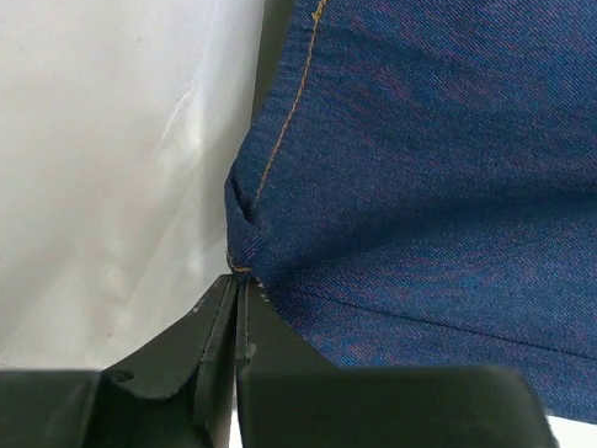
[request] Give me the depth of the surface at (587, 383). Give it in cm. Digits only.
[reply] 17.7
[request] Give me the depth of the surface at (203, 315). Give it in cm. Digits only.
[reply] 10.5
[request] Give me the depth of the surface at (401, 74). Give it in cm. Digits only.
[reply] 17.4
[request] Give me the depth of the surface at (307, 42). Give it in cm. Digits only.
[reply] 17.4
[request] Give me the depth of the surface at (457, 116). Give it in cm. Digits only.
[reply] 17.7
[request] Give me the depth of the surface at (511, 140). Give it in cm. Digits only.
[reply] 18.0
